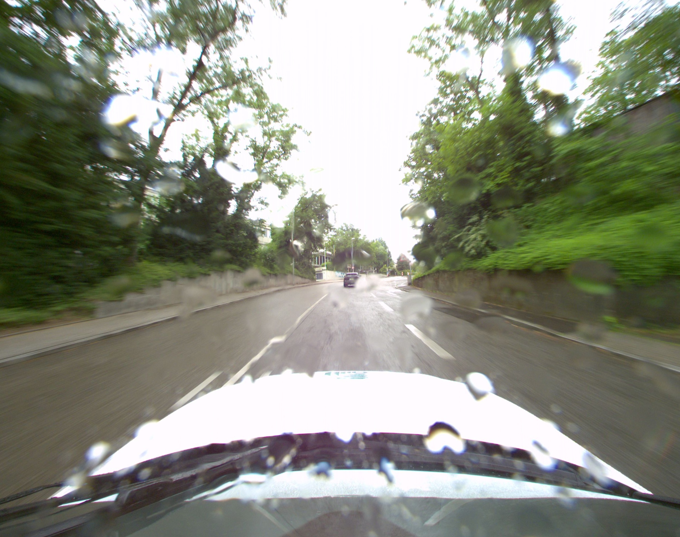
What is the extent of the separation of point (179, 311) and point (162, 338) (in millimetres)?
4272

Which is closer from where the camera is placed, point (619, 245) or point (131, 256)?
point (619, 245)

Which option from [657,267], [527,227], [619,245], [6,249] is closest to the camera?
[657,267]

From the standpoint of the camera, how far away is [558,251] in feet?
24.7

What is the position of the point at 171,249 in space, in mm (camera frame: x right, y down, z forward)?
(-9114, -1026, 14484)

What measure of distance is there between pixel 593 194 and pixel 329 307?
1069cm

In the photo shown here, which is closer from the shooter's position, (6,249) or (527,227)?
(6,249)

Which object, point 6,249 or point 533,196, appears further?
point 533,196

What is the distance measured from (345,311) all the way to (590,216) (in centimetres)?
898

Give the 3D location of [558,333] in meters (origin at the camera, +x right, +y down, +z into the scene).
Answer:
(5.17, 1.52, 6.23)

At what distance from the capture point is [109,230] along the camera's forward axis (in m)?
10.5

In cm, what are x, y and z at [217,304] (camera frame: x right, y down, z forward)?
(-578, 169, 1260)

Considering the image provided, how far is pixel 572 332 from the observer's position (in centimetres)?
621

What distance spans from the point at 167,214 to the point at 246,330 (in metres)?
11.5

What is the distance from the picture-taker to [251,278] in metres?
23.0

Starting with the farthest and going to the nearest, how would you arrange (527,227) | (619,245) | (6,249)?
(527,227), (6,249), (619,245)

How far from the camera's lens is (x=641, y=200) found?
779cm

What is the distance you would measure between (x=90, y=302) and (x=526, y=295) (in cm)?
1468

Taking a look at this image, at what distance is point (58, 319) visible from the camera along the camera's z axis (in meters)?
7.86

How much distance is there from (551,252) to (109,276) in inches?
613

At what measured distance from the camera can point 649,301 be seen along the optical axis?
5916 mm

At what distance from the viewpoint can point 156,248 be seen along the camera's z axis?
14032 millimetres

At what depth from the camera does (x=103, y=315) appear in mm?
9035
